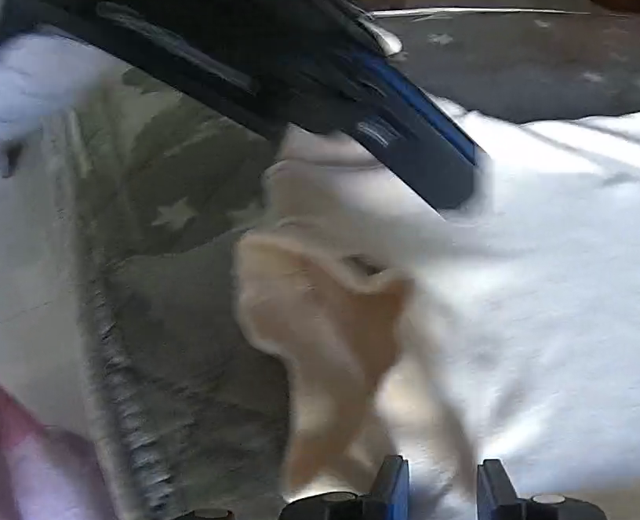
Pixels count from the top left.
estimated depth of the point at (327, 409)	17.0cm
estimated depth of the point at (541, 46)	45.0cm
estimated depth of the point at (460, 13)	49.8cm
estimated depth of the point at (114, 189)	27.8cm
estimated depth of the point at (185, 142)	30.9cm
